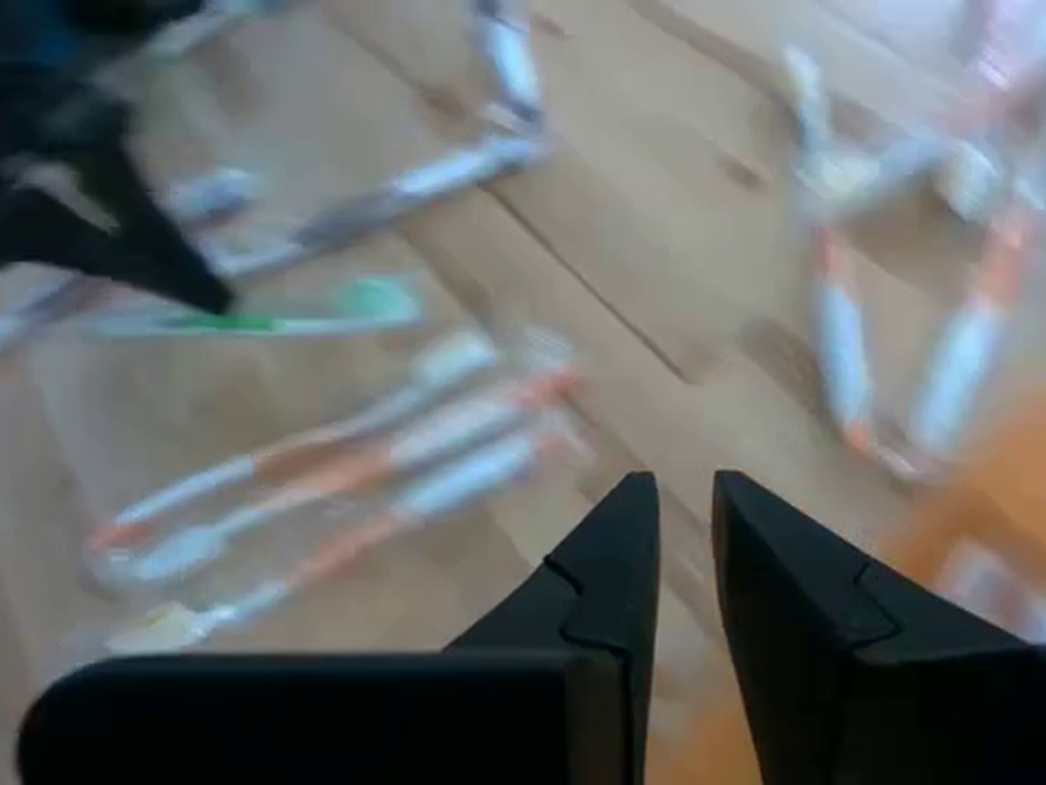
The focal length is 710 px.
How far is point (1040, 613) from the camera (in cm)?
19.5
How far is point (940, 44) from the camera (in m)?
0.312
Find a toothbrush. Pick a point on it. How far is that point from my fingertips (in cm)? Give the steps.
Where the fingertips would meet: at (699, 508), depth ≈ 10.9 cm
Toothbrush: at (463, 356), depth ≈ 29.6 cm
Forward = object depth - fingertip depth = 29.6 - 10.9 = 18.7 cm
Right of the fingertips ≈ -8.0 cm
Down from the fingertips ≈ -3.1 cm
Total distance = √(forward² + right² + down²) = √(18.7² + (-8.0)² + (-3.1)²) = 20.6 cm
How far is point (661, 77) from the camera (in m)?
0.335
